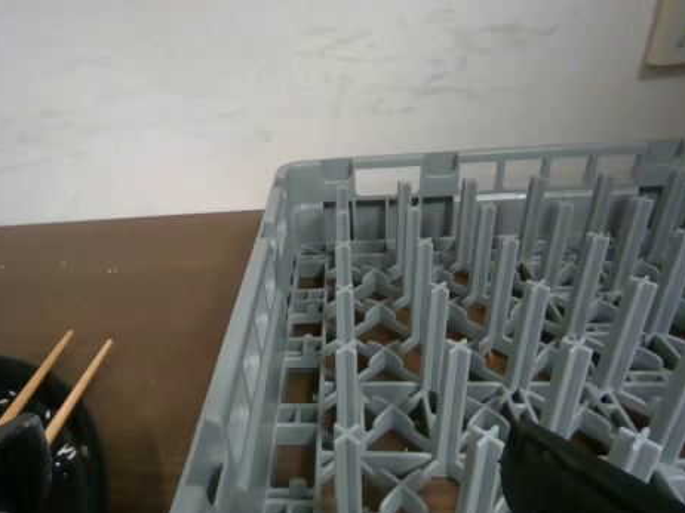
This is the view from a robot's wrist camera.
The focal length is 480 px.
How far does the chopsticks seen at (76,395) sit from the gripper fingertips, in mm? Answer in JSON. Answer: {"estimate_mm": 284}
